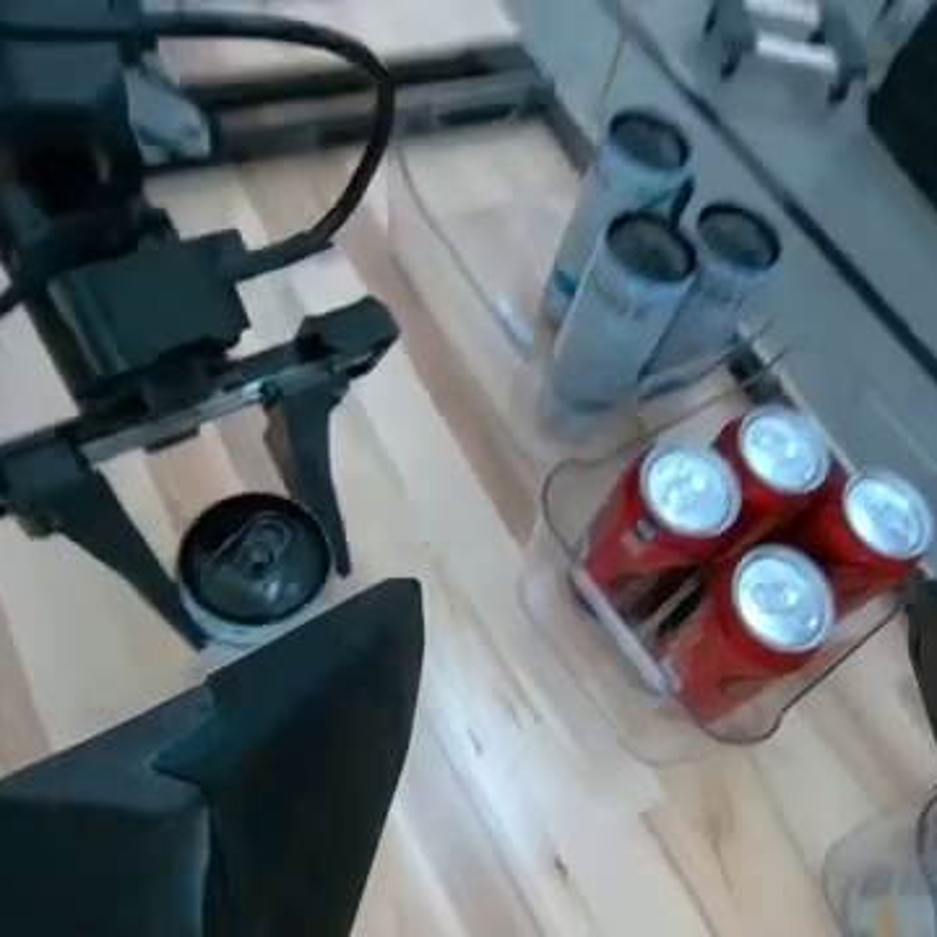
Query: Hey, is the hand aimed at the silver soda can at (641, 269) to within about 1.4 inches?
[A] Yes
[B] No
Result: A
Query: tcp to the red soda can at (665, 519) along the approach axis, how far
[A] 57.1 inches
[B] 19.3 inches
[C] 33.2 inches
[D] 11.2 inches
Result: D
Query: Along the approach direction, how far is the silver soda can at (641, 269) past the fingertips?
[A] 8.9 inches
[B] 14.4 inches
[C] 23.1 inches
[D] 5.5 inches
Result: B
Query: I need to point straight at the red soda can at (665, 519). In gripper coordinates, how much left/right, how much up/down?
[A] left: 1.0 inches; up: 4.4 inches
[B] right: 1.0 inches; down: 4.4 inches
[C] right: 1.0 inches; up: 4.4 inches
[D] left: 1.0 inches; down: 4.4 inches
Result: B
